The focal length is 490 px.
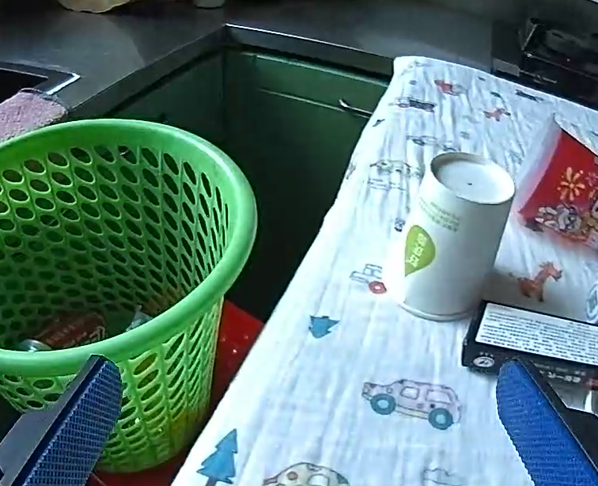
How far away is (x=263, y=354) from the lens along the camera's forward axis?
262mm

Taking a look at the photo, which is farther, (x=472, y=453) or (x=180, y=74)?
(x=180, y=74)

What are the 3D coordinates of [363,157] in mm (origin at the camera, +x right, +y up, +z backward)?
(58, 76, -430)

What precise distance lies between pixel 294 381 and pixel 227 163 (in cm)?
19.1

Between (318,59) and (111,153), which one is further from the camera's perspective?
(318,59)

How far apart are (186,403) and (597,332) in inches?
11.75

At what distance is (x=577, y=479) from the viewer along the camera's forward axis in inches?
2.81

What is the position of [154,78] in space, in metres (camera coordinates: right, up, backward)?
(-0.198, 0.223, -0.621)

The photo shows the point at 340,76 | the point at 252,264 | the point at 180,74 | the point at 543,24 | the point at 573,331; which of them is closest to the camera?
the point at 573,331

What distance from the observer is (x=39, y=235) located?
1.408 feet

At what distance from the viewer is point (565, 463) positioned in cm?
7.7

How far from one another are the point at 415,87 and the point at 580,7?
747 mm

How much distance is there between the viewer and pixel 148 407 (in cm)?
33.0

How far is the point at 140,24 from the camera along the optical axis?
0.726 metres

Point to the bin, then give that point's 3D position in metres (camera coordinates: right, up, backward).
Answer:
(75,260), at (-0.233, -0.020, -0.472)

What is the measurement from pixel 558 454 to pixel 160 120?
2.240ft

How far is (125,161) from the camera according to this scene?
1.393 ft

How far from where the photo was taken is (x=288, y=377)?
0.822 feet
